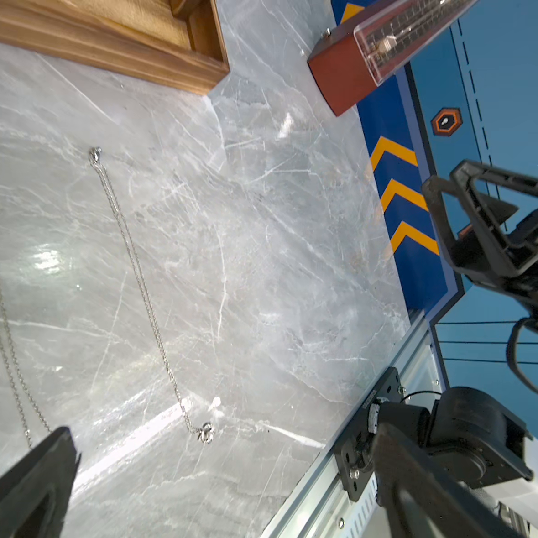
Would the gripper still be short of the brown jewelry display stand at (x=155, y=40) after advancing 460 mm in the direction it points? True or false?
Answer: false
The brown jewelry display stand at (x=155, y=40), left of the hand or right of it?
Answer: left
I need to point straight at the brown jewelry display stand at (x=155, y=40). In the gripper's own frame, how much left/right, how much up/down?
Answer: left by 51 mm, up by 125 mm
